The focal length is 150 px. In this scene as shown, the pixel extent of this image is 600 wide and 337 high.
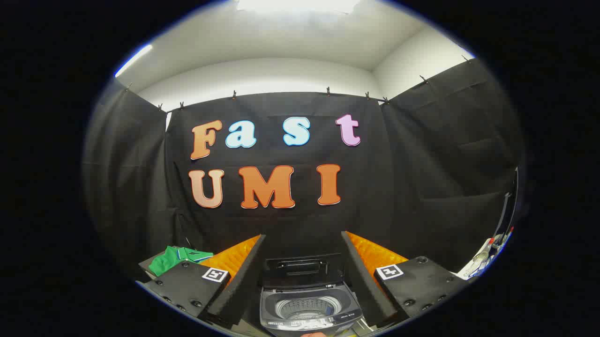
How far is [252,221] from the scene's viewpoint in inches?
38.23

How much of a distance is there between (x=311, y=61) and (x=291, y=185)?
1.775m

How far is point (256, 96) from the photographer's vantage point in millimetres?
1101

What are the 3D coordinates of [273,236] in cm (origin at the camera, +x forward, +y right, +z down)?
(97.1, -21.7, 54.0)

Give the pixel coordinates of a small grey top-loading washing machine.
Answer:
(307, 311)

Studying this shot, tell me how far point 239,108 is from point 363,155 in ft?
3.621

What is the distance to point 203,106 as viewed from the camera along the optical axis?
3.358 feet

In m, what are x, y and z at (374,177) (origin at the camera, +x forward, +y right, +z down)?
(1.102, 0.552, 0.060)

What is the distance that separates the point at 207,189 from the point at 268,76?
1.379m

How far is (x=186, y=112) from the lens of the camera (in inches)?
38.88

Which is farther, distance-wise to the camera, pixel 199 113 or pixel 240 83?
pixel 240 83

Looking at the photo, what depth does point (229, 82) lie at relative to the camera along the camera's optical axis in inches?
46.07

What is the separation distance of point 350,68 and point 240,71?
1419 millimetres

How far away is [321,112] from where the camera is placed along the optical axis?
44.73 inches

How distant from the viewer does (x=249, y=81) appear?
1205 millimetres

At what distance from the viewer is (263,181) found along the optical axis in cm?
100.6

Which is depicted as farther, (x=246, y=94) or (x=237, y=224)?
(x=246, y=94)
